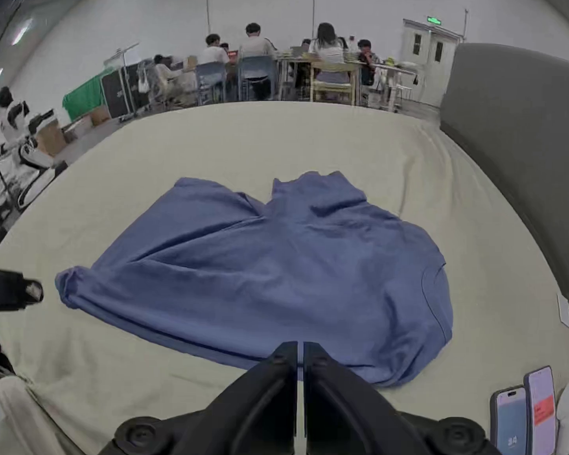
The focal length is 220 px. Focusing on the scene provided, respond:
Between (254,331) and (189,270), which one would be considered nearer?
(254,331)

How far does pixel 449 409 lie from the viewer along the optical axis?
14.8 cm

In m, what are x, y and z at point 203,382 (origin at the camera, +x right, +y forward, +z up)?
(-0.095, 0.202, -0.171)

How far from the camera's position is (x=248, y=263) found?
31.4 centimetres

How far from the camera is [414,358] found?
0.194 m

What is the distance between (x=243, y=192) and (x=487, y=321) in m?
0.485

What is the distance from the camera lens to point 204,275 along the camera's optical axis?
0.295 metres

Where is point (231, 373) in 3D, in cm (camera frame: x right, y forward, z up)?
(-6.2, 21.0, -16.1)

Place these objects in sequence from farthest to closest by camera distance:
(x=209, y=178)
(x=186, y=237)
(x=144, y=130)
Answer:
(x=144, y=130) > (x=209, y=178) > (x=186, y=237)

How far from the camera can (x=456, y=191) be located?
46.2cm

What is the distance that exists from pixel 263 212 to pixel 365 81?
13.555ft

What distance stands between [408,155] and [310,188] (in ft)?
1.274

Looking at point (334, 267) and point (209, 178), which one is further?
point (209, 178)

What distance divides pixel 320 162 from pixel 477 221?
407 millimetres

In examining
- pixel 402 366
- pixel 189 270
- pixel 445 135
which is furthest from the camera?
pixel 445 135

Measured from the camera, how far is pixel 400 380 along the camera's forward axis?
0.187m

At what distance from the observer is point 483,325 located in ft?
0.713

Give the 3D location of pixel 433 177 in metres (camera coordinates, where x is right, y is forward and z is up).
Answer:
(0.393, 0.505, 0.146)

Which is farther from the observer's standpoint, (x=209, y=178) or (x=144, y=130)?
(x=144, y=130)

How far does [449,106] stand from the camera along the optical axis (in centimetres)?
81.8

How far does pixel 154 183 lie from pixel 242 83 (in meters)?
2.817

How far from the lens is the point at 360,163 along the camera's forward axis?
21.45 inches

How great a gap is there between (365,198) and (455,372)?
33.7 cm
